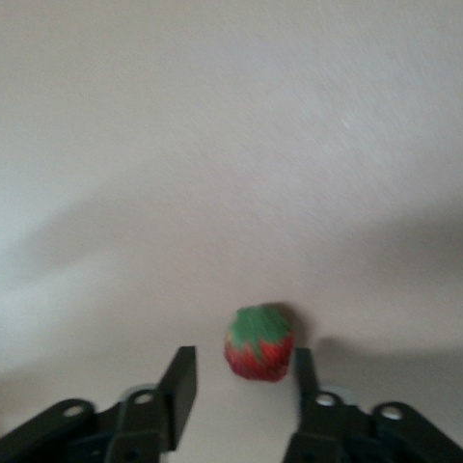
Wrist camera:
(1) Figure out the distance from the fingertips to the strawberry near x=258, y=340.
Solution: approx 1.4 cm
